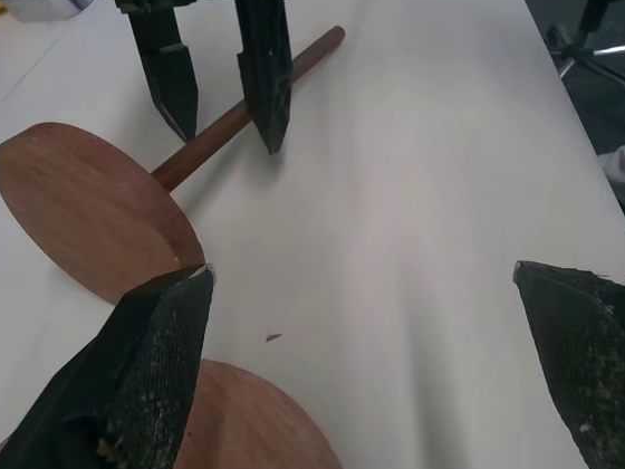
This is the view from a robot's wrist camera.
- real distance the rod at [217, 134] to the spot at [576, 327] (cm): 18.0
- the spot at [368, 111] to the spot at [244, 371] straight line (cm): 18.0
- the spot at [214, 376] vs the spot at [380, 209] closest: spot at [214, 376]
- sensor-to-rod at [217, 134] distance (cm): 21.5
